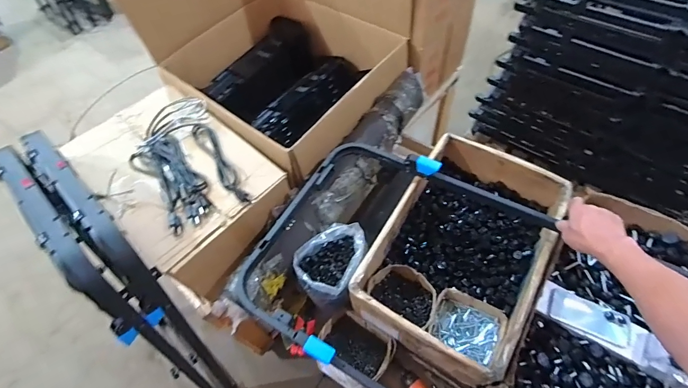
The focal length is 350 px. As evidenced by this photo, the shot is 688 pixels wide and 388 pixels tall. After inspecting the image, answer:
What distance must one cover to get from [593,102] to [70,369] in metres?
2.497

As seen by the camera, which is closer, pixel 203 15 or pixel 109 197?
pixel 109 197

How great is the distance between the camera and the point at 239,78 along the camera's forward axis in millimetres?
1177

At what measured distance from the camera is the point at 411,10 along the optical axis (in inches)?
39.49

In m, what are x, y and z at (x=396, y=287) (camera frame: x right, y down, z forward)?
(0.136, 0.239, 0.900)

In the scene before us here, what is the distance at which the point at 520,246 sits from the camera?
2.977ft

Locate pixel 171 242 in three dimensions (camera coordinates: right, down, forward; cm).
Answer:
(-39.1, 11.0, 81.4)

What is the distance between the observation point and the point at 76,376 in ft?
5.163

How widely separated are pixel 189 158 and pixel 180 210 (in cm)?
16.3

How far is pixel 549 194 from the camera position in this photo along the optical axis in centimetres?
92.3

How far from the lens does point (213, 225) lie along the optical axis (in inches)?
32.53

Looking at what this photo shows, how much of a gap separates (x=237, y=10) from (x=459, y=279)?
1.127 metres

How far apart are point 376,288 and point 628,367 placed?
0.559m

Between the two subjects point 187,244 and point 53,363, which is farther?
point 53,363

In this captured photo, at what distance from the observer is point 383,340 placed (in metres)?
0.860

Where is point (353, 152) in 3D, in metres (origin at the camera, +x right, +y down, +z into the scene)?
(0.026, -0.108, 0.934)

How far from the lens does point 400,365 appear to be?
86.4 cm

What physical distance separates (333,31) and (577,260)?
1.016m

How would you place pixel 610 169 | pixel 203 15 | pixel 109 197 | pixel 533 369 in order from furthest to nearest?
1. pixel 610 169
2. pixel 203 15
3. pixel 109 197
4. pixel 533 369

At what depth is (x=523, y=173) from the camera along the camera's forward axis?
3.066 ft

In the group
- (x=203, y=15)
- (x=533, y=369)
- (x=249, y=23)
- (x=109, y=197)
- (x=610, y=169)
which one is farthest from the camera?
(x=610, y=169)

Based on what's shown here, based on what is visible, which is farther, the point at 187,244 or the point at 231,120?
the point at 231,120

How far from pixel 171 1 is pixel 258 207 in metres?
0.718
